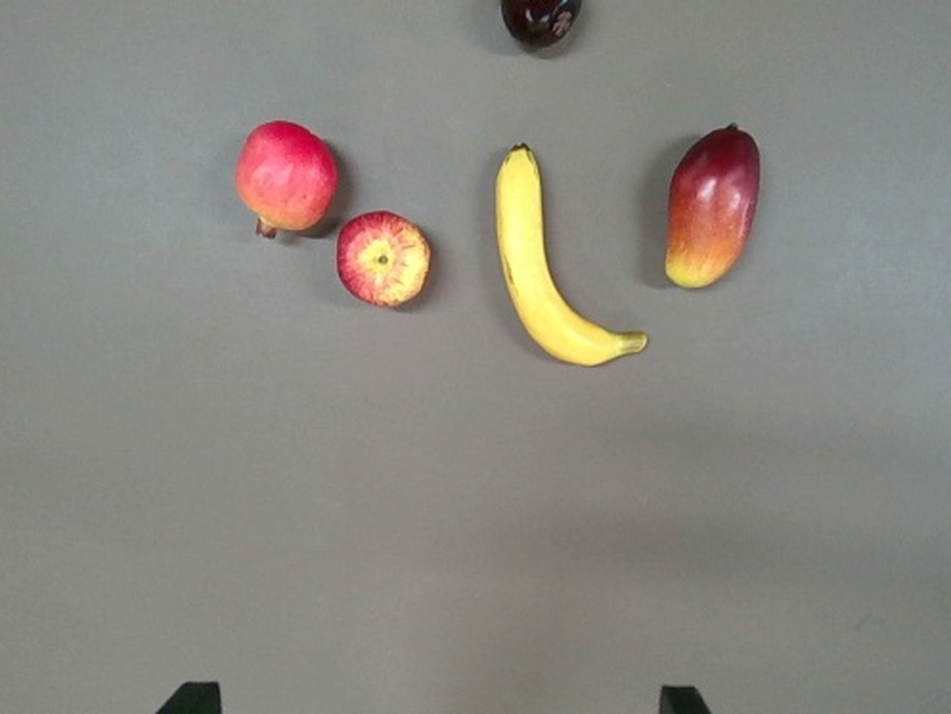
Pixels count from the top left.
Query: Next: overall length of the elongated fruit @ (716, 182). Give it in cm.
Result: 11.4 cm.
